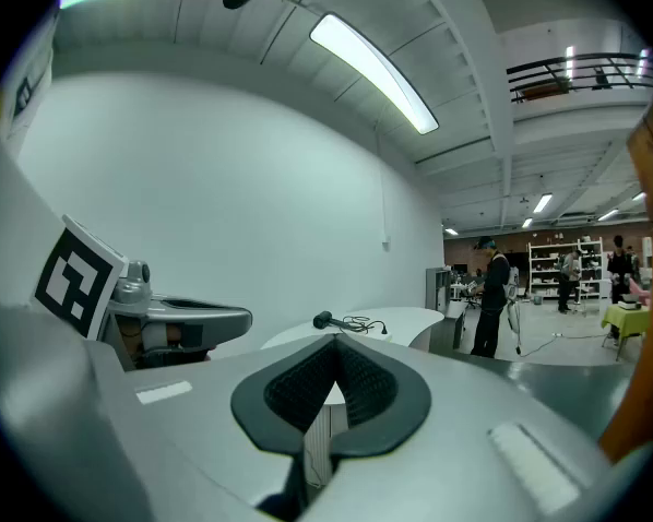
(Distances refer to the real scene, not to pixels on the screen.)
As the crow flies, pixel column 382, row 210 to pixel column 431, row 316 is 101.6 centimetres.
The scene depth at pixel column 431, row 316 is 97.6 centimetres.
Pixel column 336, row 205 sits 113.5 centimetres from the camera.
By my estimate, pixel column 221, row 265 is 70.0 centimetres from the camera.
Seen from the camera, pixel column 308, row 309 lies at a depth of 97.5 centimetres.
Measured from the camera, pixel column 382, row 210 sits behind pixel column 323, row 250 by 41.6 centimetres.
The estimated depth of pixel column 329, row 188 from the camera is 110.1 centimetres.
